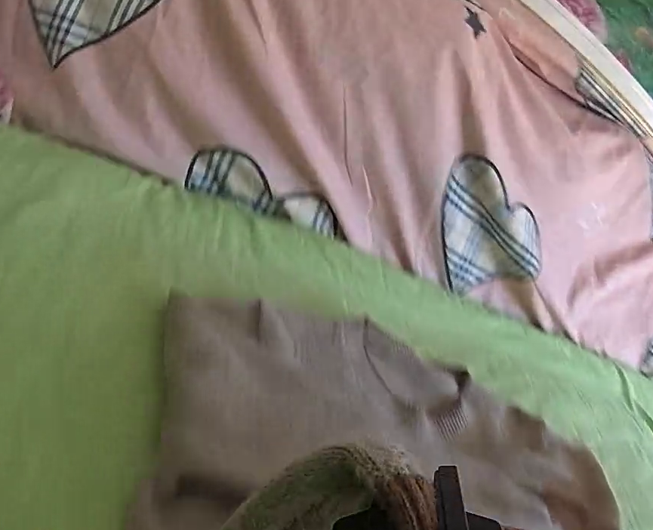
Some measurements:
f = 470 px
What distance separates the spot at pixel (92, 266) from the beige knitted sweater near (274, 380)? Measure in cm. Answer: The 3D distance between the spot at pixel (92, 266) and the beige knitted sweater near (274, 380) comes to 18.3 centimetres.
What depth does the camera see the spot at pixel (585, 366) at? Measure in cm. Answer: The camera sees the spot at pixel (585, 366) at a depth of 69.8 centimetres.
What distance separates the spot at pixel (521, 66) from the spot at pixel (147, 93)? Measure in cm. Answer: The segment joining the spot at pixel (521, 66) and the spot at pixel (147, 93) has a length of 47.6 centimetres.
